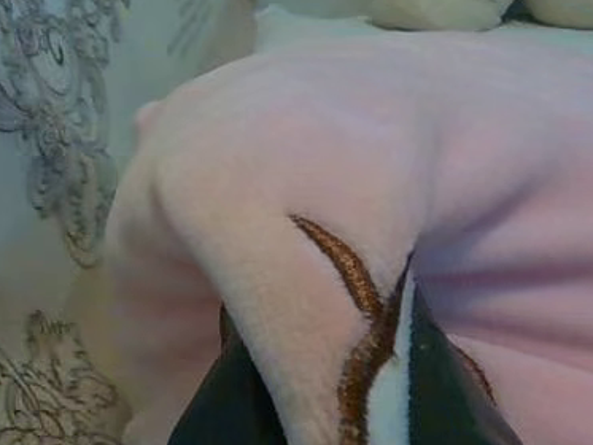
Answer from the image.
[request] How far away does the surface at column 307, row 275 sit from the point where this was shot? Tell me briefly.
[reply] Close to 66 mm.
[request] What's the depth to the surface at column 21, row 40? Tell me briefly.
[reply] The camera is 323 mm from the surface at column 21, row 40.
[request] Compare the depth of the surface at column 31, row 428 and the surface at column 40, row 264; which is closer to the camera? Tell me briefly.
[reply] The surface at column 31, row 428 is closer to the camera.
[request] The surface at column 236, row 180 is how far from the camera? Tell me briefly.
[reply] Depth: 77 mm.
